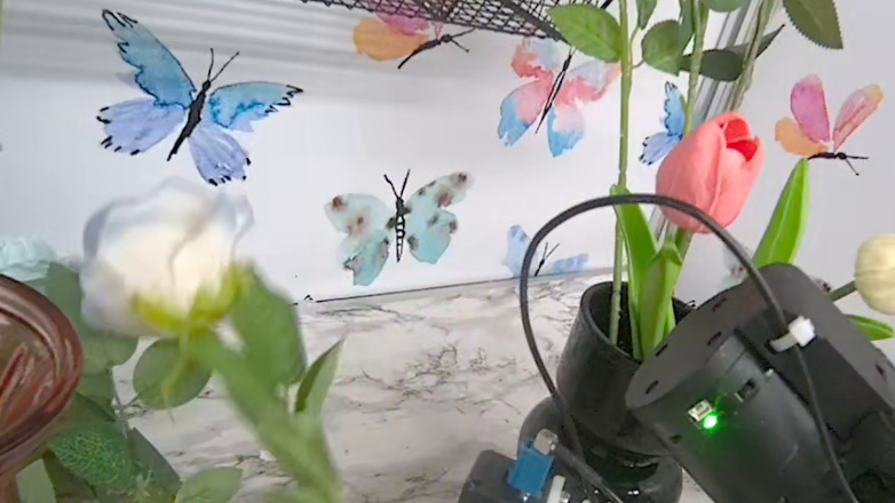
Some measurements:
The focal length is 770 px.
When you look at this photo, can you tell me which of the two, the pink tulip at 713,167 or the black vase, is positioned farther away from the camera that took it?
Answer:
black vase
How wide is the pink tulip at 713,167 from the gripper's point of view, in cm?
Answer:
3.1
